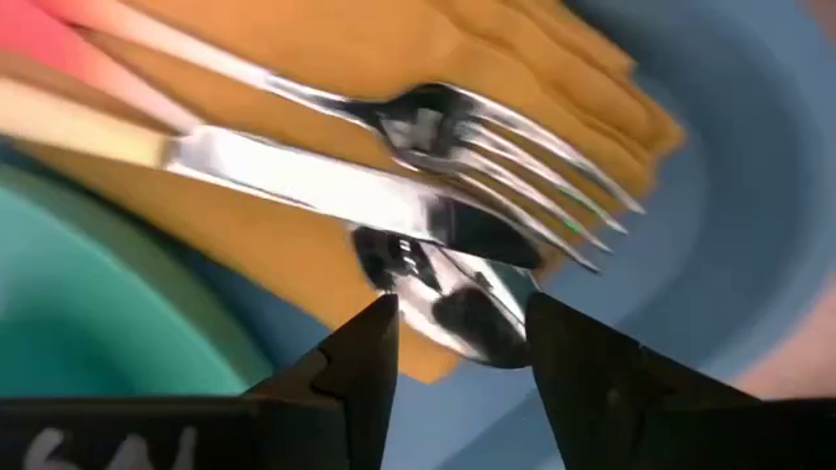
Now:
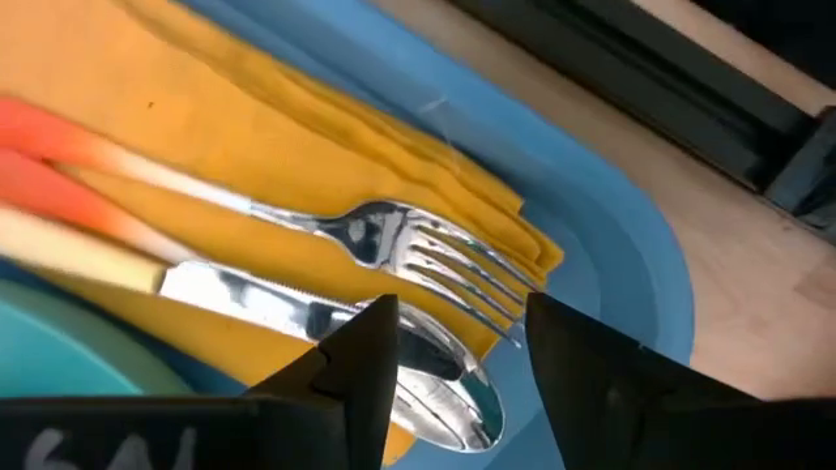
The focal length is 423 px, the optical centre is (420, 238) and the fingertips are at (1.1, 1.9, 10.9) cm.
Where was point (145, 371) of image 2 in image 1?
[157, 269]
